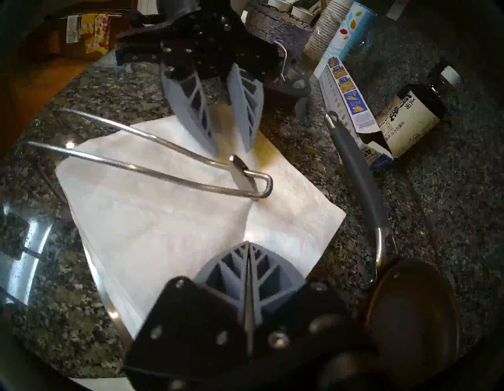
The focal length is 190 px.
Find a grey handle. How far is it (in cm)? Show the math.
Pixel: (357, 168)
Edges: (348, 173), (368, 165)
Apparent size = √((368 − 348)² + (173 − 165)²) = 22 px
Actual size ≈ 2.3 cm
Depth = focal length × actual size ÷ apparent size = 190 × 2.3 ÷ 22 = 19.9 cm
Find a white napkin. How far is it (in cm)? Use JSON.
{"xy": [147, 230], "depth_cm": 10.9}
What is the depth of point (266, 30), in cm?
41.0
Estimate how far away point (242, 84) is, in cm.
14.9
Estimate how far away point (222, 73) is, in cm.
17.2
